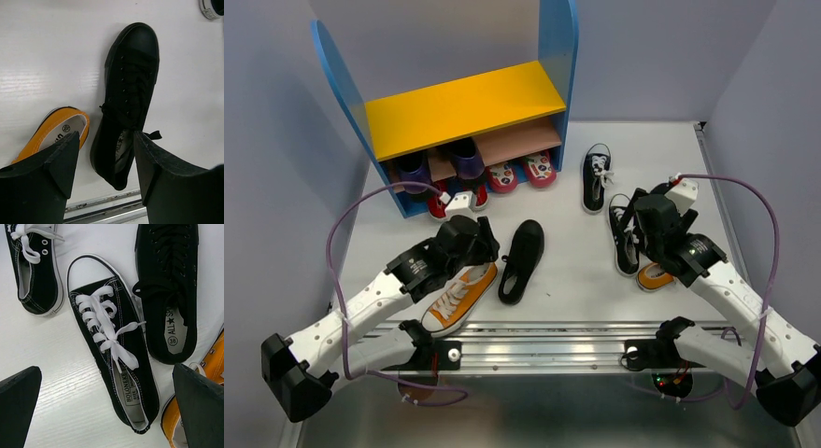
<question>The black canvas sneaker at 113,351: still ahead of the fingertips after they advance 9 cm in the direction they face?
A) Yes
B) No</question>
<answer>B) No</answer>
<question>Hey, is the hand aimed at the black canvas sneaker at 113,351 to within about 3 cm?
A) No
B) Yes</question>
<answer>A) No</answer>
